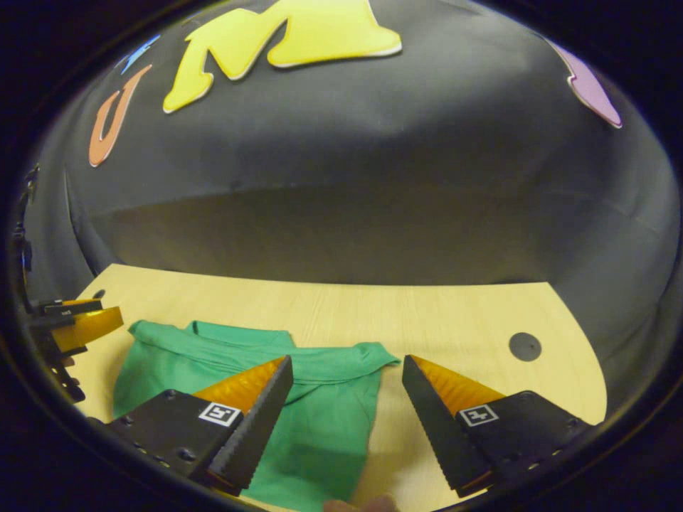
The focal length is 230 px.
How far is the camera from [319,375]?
0.211m

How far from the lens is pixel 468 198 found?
22.3 centimetres

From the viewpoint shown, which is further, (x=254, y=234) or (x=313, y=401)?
(x=254, y=234)

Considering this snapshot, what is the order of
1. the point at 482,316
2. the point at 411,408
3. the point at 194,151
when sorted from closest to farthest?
the point at 411,408
the point at 194,151
the point at 482,316

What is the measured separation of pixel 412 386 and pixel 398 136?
23.9 centimetres

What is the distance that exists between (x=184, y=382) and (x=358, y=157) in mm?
347

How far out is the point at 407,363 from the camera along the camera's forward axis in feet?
0.446

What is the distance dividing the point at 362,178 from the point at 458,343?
25.1cm

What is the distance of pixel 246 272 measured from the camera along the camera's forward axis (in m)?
0.364

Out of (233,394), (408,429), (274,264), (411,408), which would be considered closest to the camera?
(233,394)

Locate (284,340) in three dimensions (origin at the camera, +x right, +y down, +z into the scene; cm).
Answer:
(-7.1, 11.7, 25.5)

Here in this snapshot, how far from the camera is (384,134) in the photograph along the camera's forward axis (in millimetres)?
190

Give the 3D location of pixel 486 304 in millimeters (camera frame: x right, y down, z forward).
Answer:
(223, 84, 292)

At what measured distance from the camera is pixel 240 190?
24.9cm

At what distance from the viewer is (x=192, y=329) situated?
252 mm

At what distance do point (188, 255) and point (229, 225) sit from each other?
146 mm

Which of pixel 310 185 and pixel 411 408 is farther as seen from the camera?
pixel 310 185

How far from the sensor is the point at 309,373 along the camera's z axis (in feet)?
0.701

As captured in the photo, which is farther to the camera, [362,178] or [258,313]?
[258,313]

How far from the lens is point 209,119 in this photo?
195mm

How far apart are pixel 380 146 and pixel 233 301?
0.323m

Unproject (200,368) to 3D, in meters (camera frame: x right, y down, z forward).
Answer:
(-0.170, 0.150, 0.201)

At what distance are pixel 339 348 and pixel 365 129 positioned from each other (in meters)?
0.269
